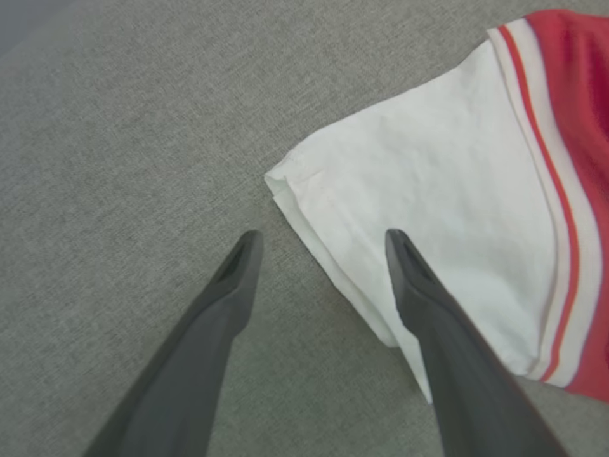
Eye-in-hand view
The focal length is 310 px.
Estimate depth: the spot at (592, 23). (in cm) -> Approx. 14.0 centimetres.
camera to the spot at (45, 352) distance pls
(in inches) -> Approx. 5.2 inches.
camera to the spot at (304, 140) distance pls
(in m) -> Approx. 0.140 metres.
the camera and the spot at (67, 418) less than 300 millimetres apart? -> Yes.
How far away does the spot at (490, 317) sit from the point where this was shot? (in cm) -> Approx. 12.9 centimetres.
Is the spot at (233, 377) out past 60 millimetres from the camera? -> Yes.
